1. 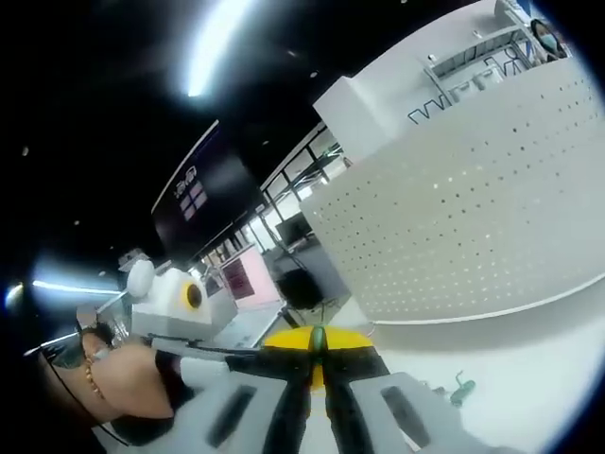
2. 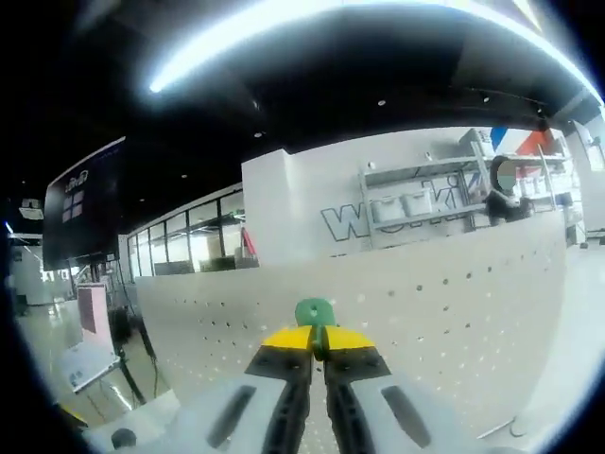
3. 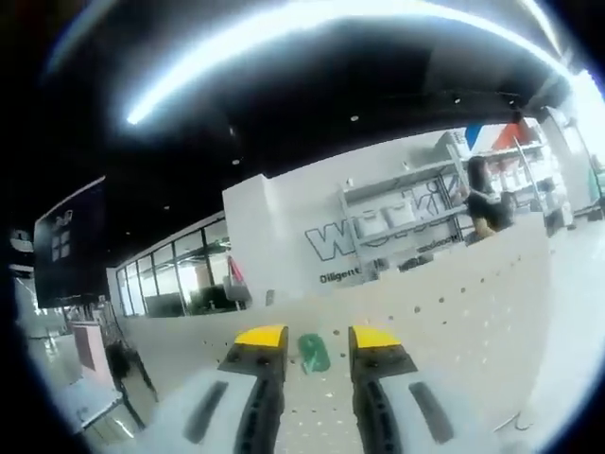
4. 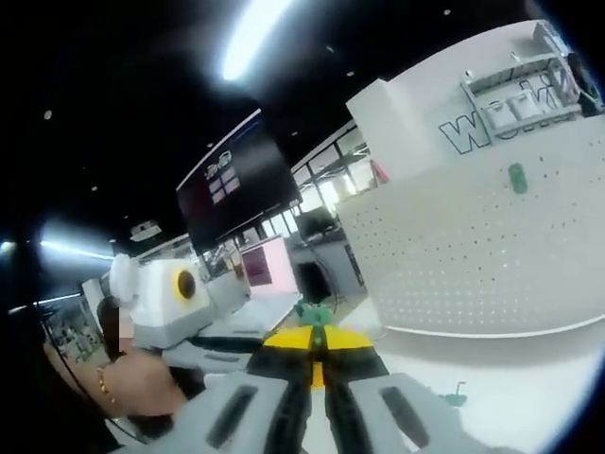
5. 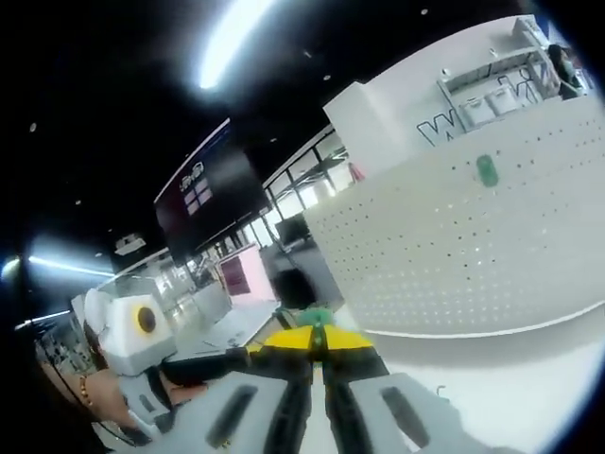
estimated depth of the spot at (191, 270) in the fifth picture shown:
4.514 m
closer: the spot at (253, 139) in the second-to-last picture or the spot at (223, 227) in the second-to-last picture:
The spot at (253, 139) in the second-to-last picture
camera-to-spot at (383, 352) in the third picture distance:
0.076 m
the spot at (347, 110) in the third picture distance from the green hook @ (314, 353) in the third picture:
2.505 m
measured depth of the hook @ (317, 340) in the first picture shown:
0.091 m
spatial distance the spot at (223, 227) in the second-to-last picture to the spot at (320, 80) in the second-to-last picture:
2.415 m
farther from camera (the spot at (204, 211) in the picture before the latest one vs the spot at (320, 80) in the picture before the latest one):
The spot at (320, 80) in the picture before the latest one
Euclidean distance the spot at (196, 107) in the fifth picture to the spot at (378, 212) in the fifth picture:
2.493 m
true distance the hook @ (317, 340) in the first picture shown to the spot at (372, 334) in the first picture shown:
0.431 m
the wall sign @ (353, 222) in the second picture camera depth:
2.627 m
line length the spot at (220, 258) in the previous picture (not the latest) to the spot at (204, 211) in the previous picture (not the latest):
4.255 m
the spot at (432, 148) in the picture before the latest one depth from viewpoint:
2.182 m
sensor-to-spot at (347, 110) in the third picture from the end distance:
2.077 m
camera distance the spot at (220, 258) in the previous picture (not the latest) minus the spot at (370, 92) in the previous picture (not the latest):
2.179 m
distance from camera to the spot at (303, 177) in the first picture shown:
4.514 m
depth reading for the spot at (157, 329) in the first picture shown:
0.101 m
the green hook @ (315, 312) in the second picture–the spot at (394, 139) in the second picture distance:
2.979 m
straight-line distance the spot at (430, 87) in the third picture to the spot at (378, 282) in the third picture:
2.849 m
